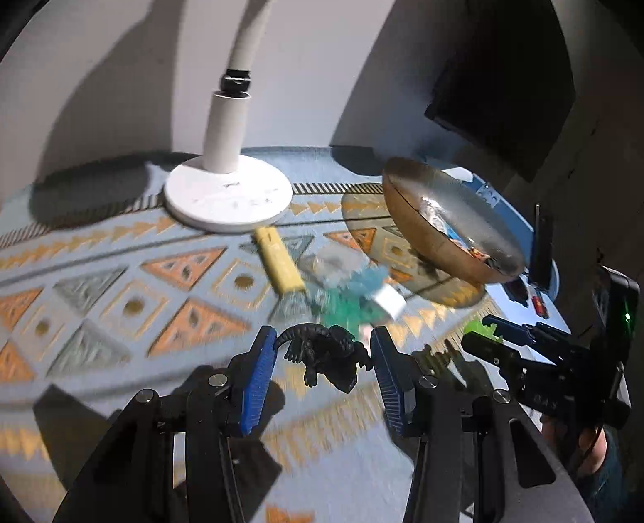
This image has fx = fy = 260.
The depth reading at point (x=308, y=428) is 15 cm.
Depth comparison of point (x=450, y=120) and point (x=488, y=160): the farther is point (x=488, y=160).
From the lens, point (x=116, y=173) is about 24 cm away.
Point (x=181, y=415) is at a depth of 6 cm.
